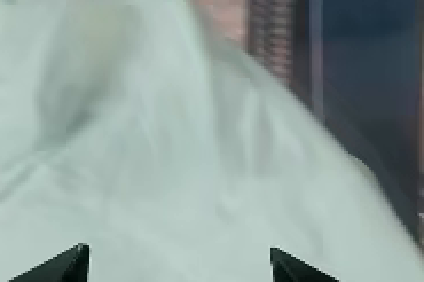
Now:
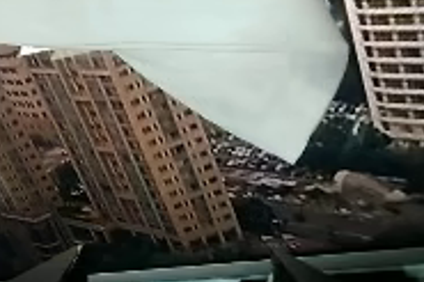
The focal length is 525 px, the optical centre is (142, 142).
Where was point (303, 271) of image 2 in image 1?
on the gripper
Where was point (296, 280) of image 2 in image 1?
on the gripper
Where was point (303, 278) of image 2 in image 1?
on the gripper
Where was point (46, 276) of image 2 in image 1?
on the gripper
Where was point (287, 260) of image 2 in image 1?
on the gripper
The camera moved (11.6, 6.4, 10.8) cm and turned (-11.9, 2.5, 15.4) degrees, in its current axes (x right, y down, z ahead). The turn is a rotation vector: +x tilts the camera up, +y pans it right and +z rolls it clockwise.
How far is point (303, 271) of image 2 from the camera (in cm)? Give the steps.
In image 1: it moves with the camera, so can't triangulate
Estimated depth ≈ 16.7 cm
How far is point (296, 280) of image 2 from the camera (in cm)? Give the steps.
In image 1: it moves with the camera, so can't triangulate
Estimated depth ≈ 16.5 cm
